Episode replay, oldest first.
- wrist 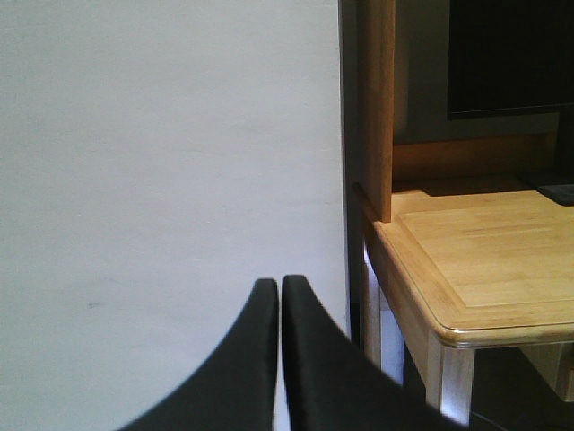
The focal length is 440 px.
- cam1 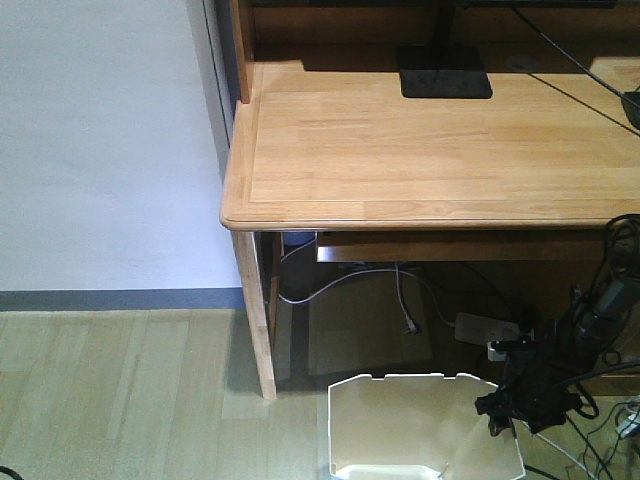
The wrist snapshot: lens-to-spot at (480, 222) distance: 0.735 m
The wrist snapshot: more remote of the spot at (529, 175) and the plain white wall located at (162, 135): The spot at (529, 175)
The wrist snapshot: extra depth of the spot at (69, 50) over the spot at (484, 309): 0.178 m
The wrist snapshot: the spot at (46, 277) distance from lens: 0.819 m
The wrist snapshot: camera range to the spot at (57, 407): 0.920 m
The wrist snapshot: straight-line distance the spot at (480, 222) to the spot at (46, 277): 0.767 m
